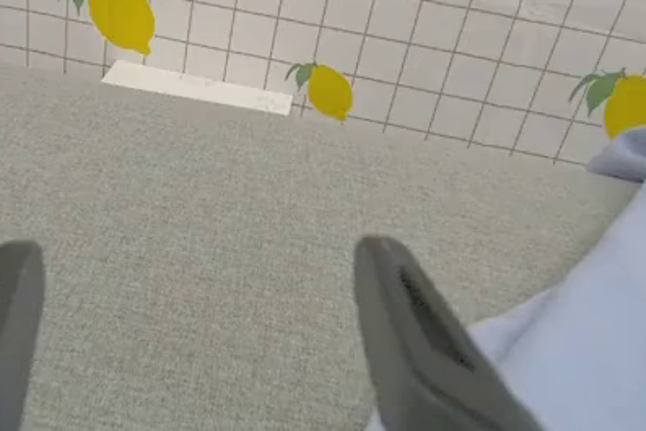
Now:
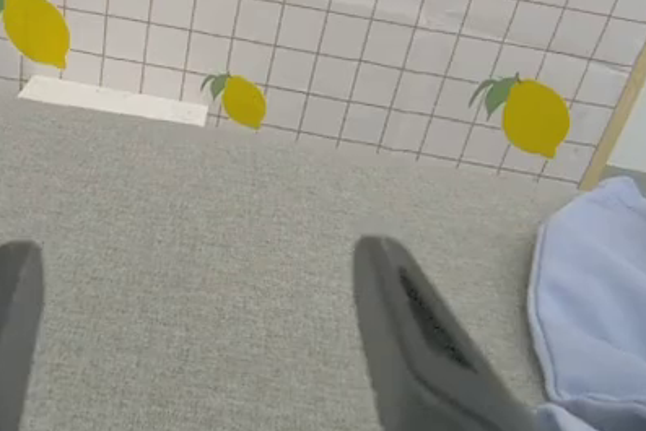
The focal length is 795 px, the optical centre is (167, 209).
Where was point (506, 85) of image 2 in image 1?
[611, 80]
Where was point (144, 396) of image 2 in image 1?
[257, 407]
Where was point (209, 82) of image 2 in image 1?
[294, 71]
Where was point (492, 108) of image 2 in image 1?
[593, 104]
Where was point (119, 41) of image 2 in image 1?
[204, 28]
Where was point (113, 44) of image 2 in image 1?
[198, 31]
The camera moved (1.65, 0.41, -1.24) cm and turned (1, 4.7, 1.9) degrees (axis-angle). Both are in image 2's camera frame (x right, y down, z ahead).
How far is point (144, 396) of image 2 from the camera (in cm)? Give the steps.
Same point in image 1: (257, 407)
Lens distortion: small
With the camera's turn undone = (257, 407) rotated by (-1, -4.7, -1.9) degrees = (198, 419)
Disparity in x = 198 - 144 = 54 px
Pixels from centre = 198 - 167 = 31 px
Depth = (focal length × move right - pixels from centre × move ahead) / disparity = (795 × 1.65 - 31 × (-1.24)) / 54 = (1311.75 - (-38.44)) / 54 = 1350.19 / 54 = 25.0 cm
